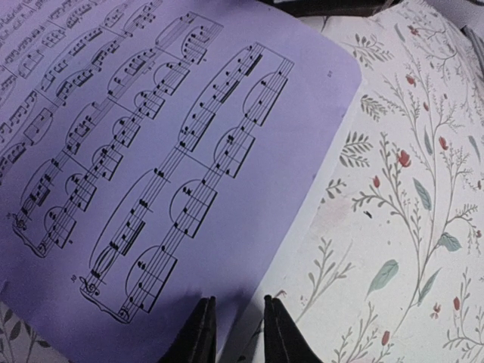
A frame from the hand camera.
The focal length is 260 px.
how far till the fingertips are even with the sheet-music page at (169,126)
Use inches. Tell me briefly.
About 2.0 inches.
to reach the sheet-music page at (169,126) do the jaws go right?
No
up or down in the cam view to aim at the sheet-music page at (169,126)
Tell me briefly.
Shift up, then it points at the sheet-music page at (169,126).
